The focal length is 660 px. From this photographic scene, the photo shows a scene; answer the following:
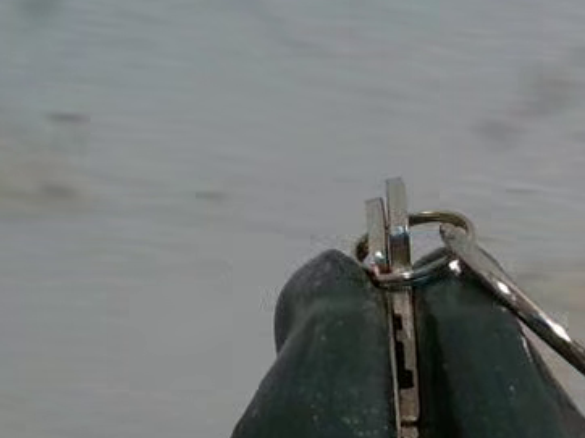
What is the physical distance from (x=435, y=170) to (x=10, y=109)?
0.12 meters

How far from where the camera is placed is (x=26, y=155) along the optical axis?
19.9cm

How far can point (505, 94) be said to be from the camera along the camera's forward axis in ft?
0.57

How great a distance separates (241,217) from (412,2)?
78 mm

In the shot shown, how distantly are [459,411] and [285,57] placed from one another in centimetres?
12.9

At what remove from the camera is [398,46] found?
0.562 feet

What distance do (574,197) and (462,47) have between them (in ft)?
0.18

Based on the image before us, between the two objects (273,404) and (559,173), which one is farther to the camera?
(559,173)

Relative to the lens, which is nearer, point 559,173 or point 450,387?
point 450,387

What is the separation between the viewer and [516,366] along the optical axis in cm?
6.7

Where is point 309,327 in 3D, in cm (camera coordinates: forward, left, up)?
(7.5, -0.2, -1.2)

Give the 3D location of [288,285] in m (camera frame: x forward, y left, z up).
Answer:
(0.091, 0.000, -0.009)

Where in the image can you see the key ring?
[553,338]

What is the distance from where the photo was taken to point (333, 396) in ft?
0.21

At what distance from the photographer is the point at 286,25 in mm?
173

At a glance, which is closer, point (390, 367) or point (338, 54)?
point (390, 367)

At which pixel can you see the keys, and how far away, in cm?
[396,294], 8.9 cm

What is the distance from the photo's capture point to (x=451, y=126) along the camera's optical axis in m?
0.18

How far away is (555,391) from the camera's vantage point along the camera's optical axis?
0.216 feet
